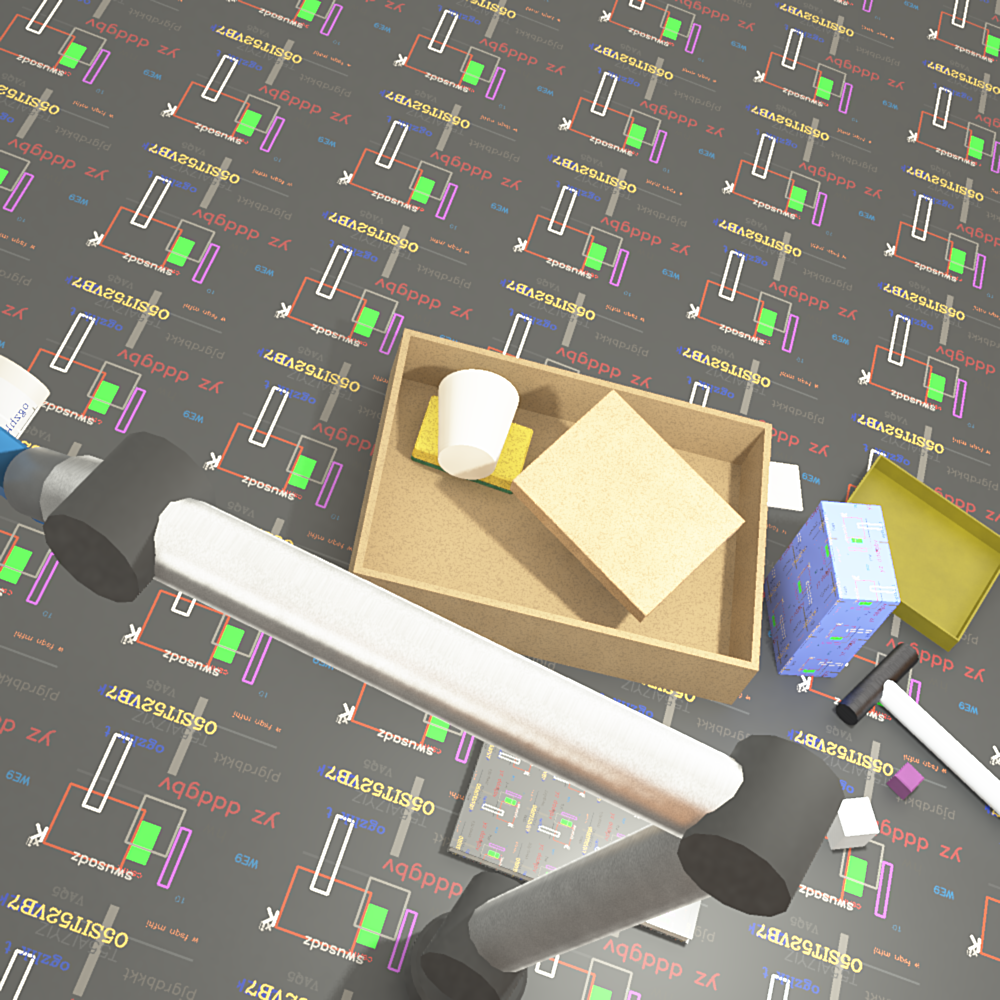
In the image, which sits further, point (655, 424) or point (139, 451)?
point (655, 424)

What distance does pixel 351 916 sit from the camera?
1578 mm

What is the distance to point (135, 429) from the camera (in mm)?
1794

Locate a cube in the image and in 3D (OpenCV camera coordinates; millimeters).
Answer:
(905, 781), at (397, 276, 1764)

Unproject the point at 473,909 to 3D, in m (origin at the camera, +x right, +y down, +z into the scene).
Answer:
(-0.022, 0.335, 1.474)

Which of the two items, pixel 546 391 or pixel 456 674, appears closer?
pixel 456 674

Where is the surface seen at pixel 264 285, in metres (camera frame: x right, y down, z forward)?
(-0.253, -0.230, 1.931)

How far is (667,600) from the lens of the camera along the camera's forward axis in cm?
183.5

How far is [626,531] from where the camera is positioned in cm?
174.8

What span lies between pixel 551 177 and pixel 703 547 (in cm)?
58.1

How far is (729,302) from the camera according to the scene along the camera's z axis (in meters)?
2.083

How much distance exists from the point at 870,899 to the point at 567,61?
109.6 centimetres

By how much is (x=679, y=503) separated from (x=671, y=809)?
0.655 meters

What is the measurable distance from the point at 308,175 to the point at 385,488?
0.422 m

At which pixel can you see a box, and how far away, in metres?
(830, 589), 1.715 metres

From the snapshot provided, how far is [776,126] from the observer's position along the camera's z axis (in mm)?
2265

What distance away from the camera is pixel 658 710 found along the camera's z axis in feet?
5.795

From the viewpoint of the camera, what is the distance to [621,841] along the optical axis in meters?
1.273

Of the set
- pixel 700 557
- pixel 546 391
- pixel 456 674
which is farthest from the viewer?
pixel 546 391
